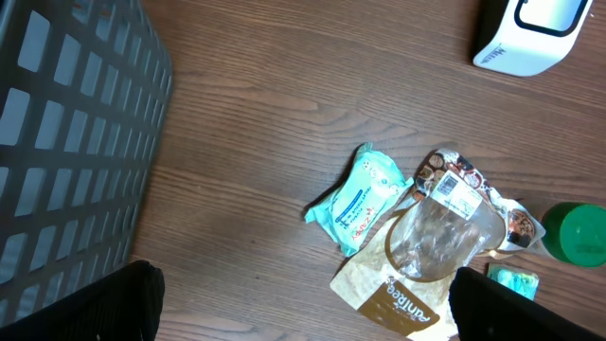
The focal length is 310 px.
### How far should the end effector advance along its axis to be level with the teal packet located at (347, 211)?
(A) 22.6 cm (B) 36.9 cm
(A)

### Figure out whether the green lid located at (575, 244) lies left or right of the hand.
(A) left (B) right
(B)

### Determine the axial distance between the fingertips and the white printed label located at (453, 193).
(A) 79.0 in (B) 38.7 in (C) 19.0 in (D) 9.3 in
(D)

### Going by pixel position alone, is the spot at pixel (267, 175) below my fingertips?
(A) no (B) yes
(A)

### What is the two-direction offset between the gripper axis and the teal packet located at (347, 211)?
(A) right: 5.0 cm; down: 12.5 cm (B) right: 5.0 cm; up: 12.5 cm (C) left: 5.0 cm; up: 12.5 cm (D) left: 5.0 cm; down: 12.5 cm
(A)

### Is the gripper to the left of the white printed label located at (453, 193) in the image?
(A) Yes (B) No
(A)

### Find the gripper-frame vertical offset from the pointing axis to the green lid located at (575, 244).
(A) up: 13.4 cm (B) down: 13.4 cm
(B)

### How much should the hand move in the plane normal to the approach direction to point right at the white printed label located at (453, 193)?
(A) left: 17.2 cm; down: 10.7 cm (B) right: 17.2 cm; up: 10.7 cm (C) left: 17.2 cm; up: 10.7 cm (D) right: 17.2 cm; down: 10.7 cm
(D)

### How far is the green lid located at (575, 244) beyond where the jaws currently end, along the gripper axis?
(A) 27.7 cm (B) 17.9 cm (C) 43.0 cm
(B)

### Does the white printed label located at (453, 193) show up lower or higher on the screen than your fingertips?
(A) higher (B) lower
(A)

